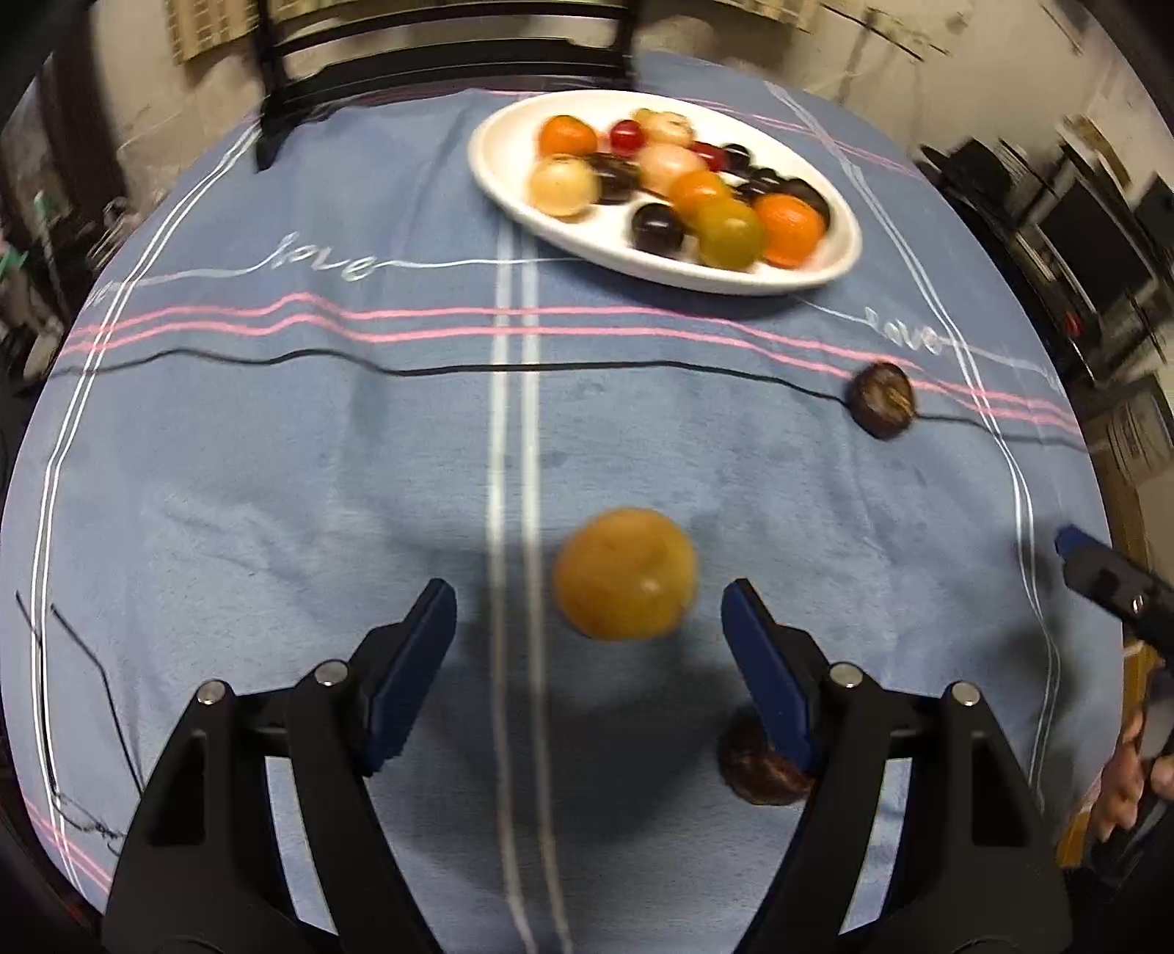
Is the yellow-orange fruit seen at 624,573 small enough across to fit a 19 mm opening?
No.
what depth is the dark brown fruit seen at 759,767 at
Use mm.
~117 mm.
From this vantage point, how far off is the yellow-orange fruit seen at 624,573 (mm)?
~129 mm.
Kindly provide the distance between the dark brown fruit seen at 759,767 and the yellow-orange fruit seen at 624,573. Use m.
~0.084 m.
